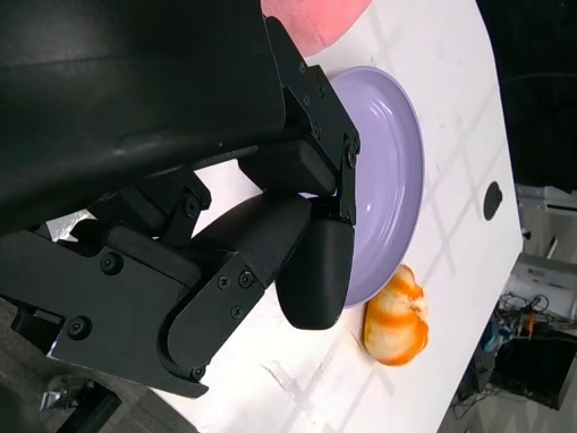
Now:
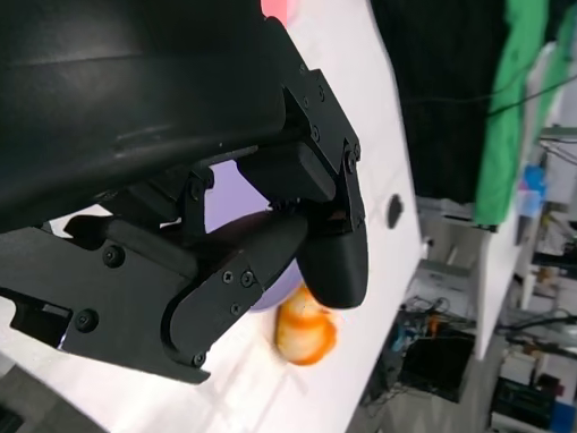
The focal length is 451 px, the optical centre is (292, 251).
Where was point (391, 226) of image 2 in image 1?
[488, 216]
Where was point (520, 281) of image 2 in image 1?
out of view
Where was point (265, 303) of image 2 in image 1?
[353, 298]
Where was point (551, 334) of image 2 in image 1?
out of view
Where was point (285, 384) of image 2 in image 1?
[371, 384]
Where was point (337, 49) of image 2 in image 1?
[432, 23]
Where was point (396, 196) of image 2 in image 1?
[494, 184]
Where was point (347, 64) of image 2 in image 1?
[443, 39]
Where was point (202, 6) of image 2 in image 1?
on the gripper
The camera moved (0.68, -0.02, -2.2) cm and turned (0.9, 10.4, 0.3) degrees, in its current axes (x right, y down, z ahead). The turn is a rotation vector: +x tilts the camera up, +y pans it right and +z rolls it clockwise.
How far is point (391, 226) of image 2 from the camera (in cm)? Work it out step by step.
Same point in image 1: (488, 216)
Lens distortion: small
With the camera's turn undone = (488, 216) rotated by (-0.9, -10.4, -0.3) degrees = (397, 224)
Parallax in x = 397 − 391 = 6 px, too small to triangulate
Depth ≈ 75.7 cm
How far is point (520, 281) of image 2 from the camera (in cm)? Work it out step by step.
Same point in image 1: out of view, so can't triangulate
Depth ≈ 300.9 cm
